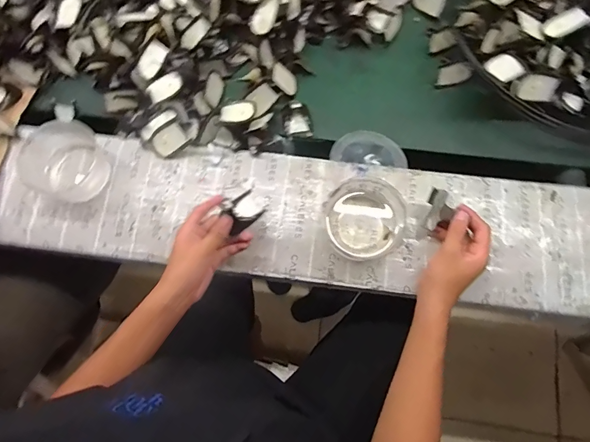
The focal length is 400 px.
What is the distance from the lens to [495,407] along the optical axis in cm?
137.7

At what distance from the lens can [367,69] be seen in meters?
0.720

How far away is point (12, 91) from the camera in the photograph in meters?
0.681

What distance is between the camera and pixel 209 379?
1.312 ft

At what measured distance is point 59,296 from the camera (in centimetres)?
73.8

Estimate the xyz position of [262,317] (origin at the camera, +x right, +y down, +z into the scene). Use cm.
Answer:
(-11.6, 34.6, 142.2)

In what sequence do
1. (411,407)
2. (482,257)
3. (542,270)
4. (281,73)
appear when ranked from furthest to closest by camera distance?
(281,73), (542,270), (482,257), (411,407)

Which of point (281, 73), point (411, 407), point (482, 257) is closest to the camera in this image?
point (411, 407)

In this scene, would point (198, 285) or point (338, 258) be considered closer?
point (198, 285)

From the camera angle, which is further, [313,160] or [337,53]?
[337,53]

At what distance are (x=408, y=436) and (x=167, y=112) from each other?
58.9cm

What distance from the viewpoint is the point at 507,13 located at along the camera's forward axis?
64.3 centimetres

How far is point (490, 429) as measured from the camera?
1.384 metres

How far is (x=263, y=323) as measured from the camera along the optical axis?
142.2cm

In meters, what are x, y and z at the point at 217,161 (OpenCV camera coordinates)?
(-0.125, -0.096, 0.642)

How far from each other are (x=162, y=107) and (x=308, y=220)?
31.2cm

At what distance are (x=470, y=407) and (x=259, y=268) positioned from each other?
119.9 centimetres

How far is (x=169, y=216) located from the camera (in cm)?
62.5

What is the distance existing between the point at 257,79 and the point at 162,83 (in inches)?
6.07

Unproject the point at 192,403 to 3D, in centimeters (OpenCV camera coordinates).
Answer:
(-8.2, 14.5, 31.4)

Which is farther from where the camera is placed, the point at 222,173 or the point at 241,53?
the point at 241,53

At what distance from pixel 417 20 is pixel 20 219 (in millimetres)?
767

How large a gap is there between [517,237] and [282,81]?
444 millimetres
